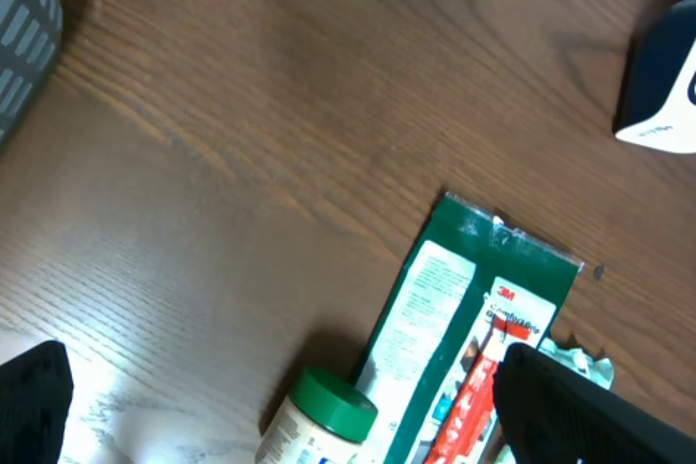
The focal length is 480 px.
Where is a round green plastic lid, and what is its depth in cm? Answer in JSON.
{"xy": [326, 398], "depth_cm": 34.1}
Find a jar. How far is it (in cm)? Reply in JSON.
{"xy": [320, 428], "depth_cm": 33.8}
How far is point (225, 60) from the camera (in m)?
0.390
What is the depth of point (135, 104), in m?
0.380
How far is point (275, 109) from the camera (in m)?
0.396
